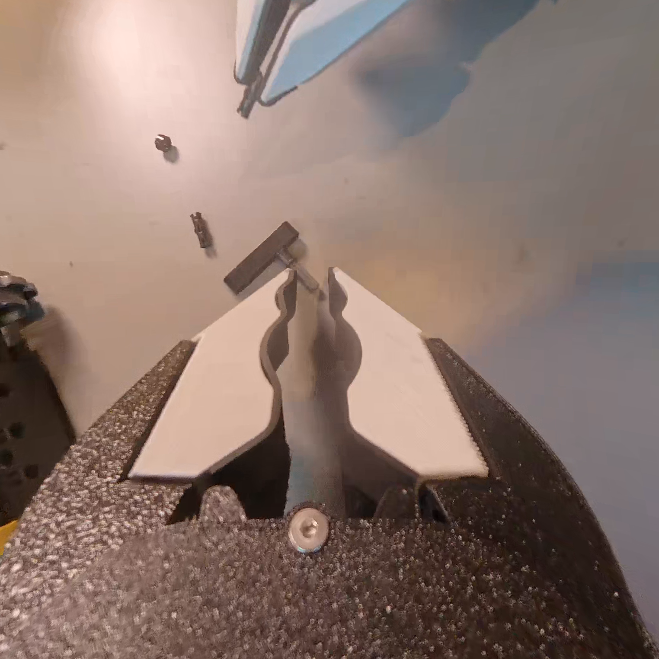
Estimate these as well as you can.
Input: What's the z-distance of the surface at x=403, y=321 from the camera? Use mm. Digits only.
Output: 105
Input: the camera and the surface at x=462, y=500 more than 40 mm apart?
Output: yes
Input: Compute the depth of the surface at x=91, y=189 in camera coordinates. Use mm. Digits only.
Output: 160
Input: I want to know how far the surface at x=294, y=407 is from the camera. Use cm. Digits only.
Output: 15.3
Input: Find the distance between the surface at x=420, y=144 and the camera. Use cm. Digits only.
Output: 15.9
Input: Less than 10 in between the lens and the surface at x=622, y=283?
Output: yes
